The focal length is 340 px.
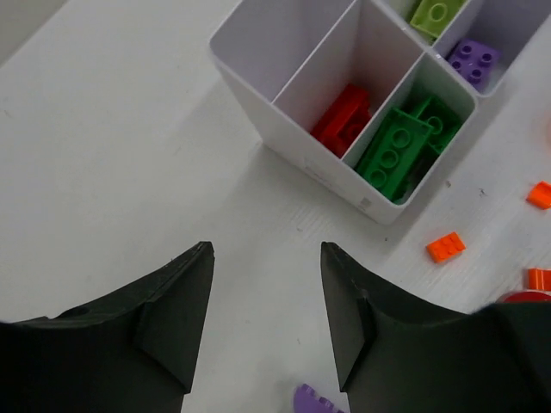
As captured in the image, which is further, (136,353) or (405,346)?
(136,353)

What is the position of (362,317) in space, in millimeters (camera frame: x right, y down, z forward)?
(20, 25, 78)

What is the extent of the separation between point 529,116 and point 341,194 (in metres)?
0.175

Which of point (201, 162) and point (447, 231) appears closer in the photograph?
point (447, 231)

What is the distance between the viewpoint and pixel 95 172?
13.76 inches

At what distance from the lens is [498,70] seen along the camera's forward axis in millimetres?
274

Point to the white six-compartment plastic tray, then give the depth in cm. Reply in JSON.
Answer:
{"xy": [284, 129], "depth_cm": 22.5}

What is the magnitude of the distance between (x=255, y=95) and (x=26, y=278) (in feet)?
1.005

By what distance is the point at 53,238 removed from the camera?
0.340 meters

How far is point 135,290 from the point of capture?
0.090 m

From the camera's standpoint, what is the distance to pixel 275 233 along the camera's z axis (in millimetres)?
299

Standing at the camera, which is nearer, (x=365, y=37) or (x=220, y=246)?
(x=365, y=37)

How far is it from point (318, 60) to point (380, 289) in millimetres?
174

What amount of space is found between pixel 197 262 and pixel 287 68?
0.691 ft

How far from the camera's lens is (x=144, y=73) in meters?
0.370

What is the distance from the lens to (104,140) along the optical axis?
1.173 feet

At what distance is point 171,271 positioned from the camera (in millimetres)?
105

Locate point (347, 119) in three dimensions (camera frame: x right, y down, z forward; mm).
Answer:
(52, -69, 251)
